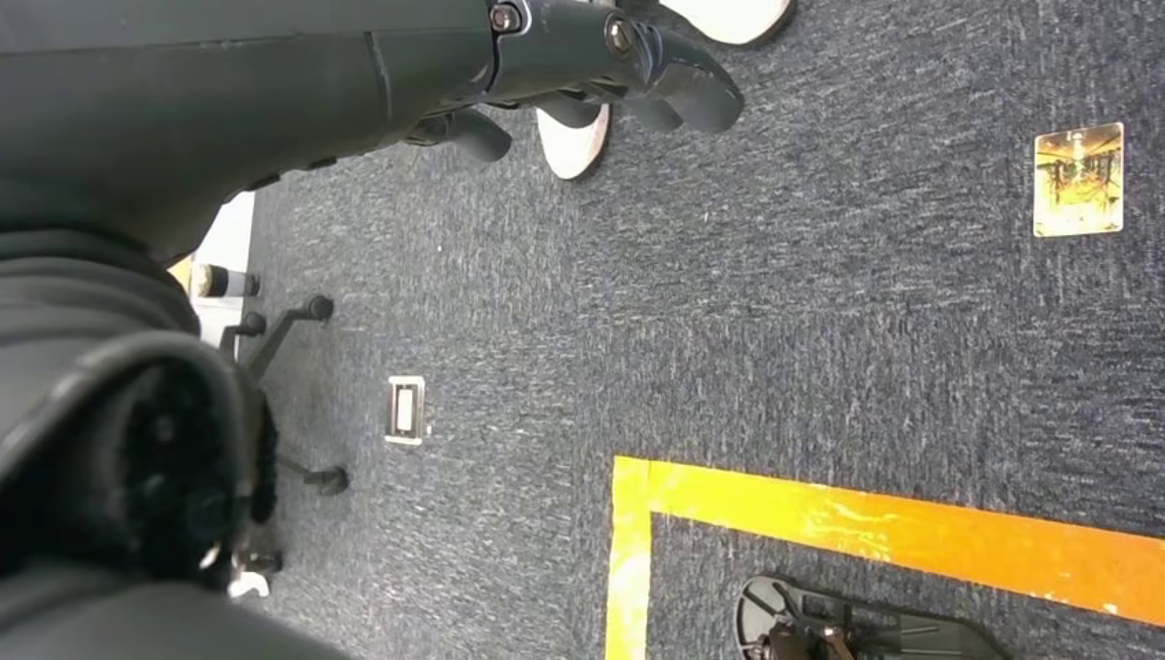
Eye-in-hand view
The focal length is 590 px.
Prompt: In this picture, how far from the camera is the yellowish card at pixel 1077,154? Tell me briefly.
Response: The estimated depth of the yellowish card at pixel 1077,154 from the camera is 441 mm.

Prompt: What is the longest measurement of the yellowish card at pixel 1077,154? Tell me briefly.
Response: The longest visible dimension of the yellowish card at pixel 1077,154 is 79 mm.

